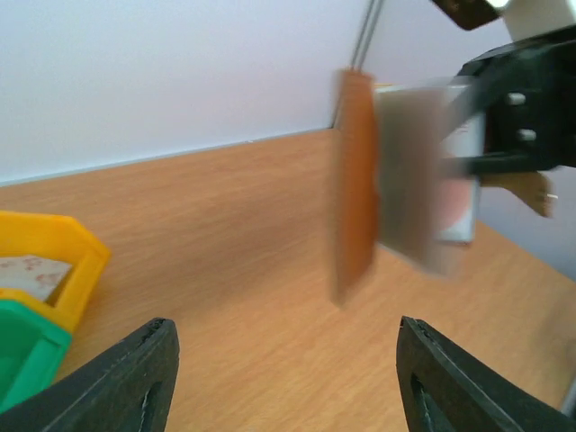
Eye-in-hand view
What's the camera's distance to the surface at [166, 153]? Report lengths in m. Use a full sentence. The estimated depth of the surface at [166, 153] from the camera is 0.726 meters.
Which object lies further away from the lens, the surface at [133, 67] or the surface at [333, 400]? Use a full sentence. Of the surface at [133, 67] and the surface at [333, 400], the one farther from the camera is the surface at [133, 67].
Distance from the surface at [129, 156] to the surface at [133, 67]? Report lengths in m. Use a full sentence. From the surface at [133, 67] to the surface at [129, 156] it is 0.168 meters.
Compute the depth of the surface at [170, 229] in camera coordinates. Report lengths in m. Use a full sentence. The surface at [170, 229] lies at roughly 0.540 meters from the camera.
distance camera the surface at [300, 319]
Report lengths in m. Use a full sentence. Along the camera's viewing axis, the surface at [300, 319] is 0.458 meters out.
